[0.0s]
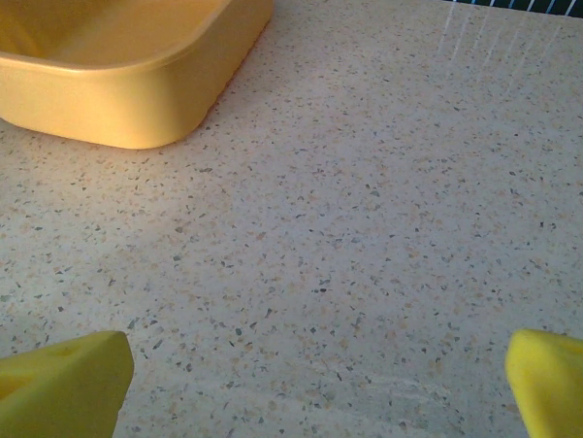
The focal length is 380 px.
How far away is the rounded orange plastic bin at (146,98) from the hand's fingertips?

about 16.5 centimetres

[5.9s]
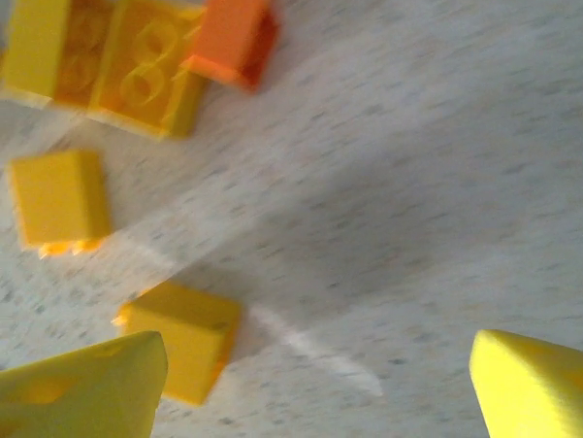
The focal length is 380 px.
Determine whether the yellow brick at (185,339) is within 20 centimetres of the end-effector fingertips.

yes

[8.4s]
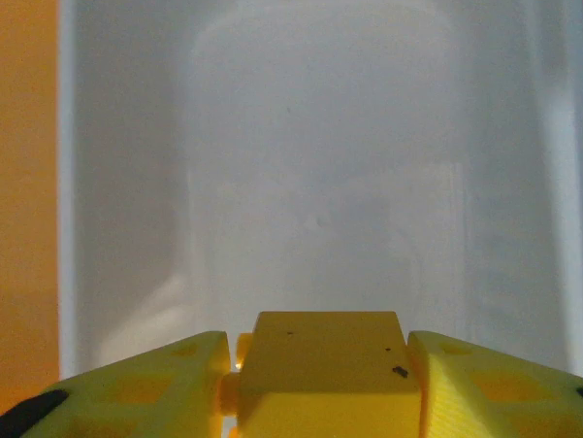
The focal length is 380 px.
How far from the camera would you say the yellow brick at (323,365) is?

about 7.9 centimetres

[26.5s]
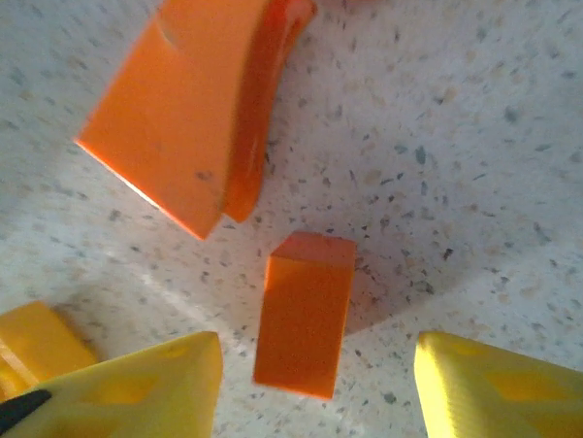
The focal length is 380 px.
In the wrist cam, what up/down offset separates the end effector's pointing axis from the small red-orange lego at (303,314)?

1.4 centimetres up

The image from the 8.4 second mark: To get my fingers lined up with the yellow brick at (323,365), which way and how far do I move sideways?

0.1 centimetres to the right

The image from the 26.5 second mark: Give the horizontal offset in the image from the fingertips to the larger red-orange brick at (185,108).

2.9 centimetres to the left

